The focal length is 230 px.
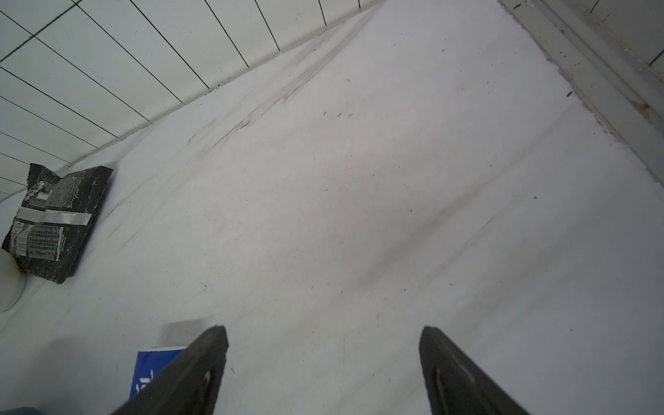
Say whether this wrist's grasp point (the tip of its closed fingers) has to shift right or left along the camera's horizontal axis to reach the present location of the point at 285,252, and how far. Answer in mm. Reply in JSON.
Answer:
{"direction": "left", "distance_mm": 36}

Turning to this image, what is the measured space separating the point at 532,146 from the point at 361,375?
211 millimetres

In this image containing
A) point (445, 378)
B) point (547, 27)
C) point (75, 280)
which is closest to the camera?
point (445, 378)

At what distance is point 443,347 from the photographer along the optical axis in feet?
0.263

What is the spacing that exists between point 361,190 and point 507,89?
0.153 metres

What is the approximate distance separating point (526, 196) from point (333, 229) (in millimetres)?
150

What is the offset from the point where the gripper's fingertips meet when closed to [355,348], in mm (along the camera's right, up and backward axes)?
(25, -48, -80)

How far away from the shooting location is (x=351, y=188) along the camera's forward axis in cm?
22.2

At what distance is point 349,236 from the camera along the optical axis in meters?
0.207

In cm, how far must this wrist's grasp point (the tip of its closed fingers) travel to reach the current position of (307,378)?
11.0

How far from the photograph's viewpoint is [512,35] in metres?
0.223

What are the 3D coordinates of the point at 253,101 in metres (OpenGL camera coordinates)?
(-0.093, 0.134, -0.316)

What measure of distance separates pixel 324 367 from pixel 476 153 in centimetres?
20.2

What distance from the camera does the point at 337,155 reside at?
0.241 m

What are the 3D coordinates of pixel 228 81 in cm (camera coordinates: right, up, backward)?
(-15.2, 19.0, -37.8)

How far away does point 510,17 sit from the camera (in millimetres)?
231

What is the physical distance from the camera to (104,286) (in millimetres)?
289

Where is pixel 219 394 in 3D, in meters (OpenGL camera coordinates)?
(-0.086, -0.146, -0.195)

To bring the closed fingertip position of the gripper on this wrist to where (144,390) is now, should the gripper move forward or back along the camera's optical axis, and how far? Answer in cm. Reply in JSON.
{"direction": "back", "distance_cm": 3.2}

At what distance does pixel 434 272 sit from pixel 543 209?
0.087 m

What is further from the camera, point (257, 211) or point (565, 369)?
point (257, 211)

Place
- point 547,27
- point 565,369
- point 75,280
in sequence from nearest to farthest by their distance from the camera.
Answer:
point 565,369
point 547,27
point 75,280

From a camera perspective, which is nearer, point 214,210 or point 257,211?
point 257,211

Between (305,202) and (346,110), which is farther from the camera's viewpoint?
(346,110)

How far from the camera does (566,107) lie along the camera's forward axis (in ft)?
0.607

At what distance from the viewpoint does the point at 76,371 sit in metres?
0.259

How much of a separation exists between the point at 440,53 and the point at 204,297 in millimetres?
338
